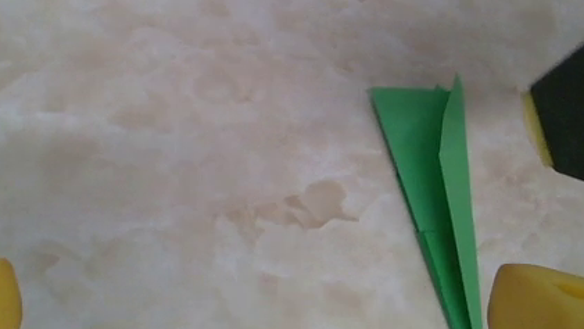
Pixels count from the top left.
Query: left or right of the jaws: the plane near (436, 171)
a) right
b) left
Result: a
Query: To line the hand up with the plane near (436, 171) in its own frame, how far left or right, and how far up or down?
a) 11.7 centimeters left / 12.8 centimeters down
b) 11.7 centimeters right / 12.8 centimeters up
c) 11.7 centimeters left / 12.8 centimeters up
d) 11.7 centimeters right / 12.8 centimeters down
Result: d
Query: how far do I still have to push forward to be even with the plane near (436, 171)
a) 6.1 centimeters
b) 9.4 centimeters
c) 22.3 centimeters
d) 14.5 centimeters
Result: c
